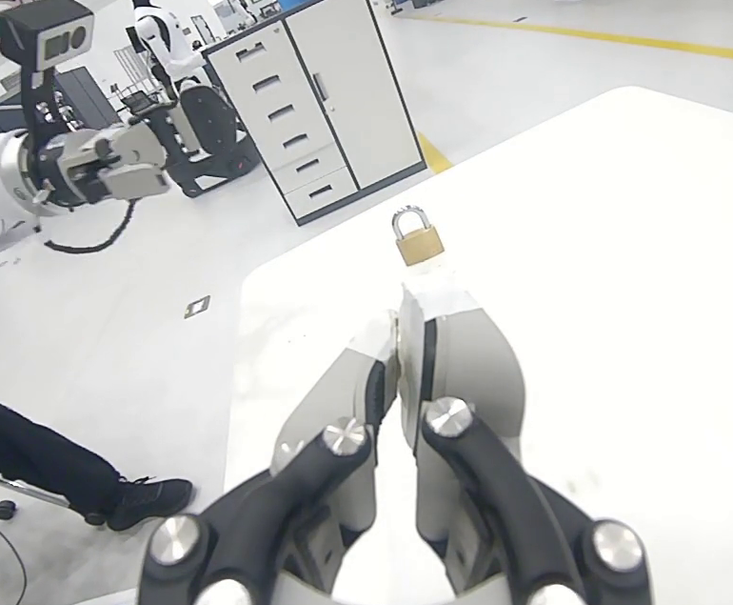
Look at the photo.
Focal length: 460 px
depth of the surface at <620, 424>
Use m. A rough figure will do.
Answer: It's 0.27 metres away.
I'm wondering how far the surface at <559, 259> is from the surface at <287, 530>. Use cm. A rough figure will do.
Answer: That's roughly 39 centimetres.
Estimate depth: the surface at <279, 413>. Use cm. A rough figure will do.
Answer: I'd say 41 centimetres.
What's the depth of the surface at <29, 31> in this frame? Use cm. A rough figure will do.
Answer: I'd estimate 29 centimetres.
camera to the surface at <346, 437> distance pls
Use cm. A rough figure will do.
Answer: About 9 centimetres.
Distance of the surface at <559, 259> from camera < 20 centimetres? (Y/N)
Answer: N
